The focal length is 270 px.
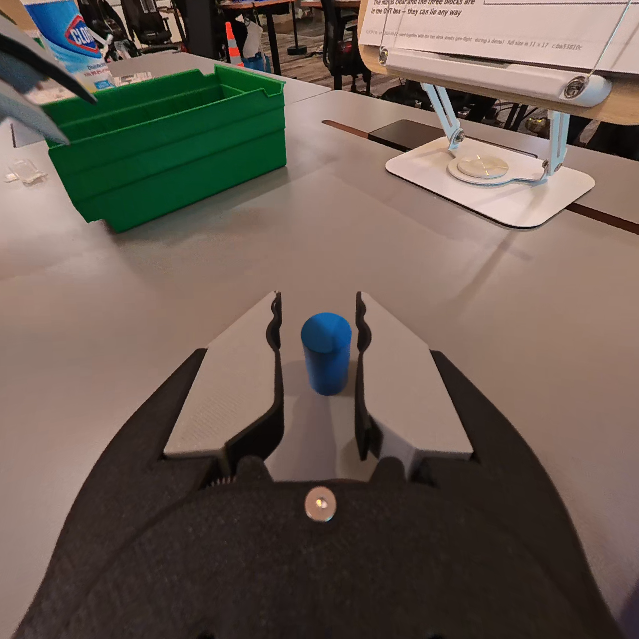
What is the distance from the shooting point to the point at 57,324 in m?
0.257

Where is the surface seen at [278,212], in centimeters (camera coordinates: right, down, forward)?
(-5.4, -13.9, 35.0)

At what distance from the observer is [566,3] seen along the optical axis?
189 mm

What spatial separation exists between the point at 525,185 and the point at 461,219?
0.112 meters

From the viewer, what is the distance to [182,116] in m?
0.303

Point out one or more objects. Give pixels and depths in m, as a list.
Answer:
- wipes canister [69,41]: 0.515 m
- upright blue cylindrical block [326,352]: 0.148 m
- white tilting document stand [491,179]: 0.345 m
- grey desk [345,249]: 0.295 m

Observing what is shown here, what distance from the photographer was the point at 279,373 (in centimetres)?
8.3

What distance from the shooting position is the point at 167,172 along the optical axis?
0.331 metres

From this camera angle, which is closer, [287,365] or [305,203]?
[287,365]

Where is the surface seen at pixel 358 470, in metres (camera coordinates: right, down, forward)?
(0.024, 0.093, 0.165)

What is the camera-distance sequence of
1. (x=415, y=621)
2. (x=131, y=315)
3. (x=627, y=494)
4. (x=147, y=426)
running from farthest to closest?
(x=131, y=315) → (x=627, y=494) → (x=147, y=426) → (x=415, y=621)

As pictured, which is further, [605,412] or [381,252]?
[381,252]

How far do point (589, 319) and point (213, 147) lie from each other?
43.9cm

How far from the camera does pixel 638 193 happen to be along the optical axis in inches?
12.54

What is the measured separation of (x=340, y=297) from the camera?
25.3 cm

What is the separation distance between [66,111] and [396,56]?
453 millimetres

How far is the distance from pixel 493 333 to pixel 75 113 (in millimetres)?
607

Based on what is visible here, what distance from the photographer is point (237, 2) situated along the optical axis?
3.000 metres
